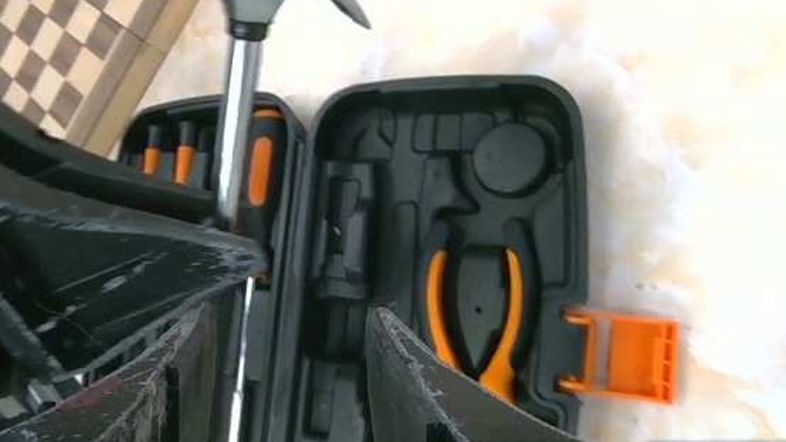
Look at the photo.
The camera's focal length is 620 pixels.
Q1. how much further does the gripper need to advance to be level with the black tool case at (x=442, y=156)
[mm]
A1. Estimated 157 mm.

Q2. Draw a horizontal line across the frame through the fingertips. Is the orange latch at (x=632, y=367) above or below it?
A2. In the frame, the orange latch at (x=632, y=367) is below the fingertips.

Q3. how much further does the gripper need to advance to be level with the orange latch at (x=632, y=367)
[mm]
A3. Estimated 50 mm.

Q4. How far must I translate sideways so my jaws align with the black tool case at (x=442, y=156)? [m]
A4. Close to 0.075 m right.

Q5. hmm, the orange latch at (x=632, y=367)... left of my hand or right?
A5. Right!

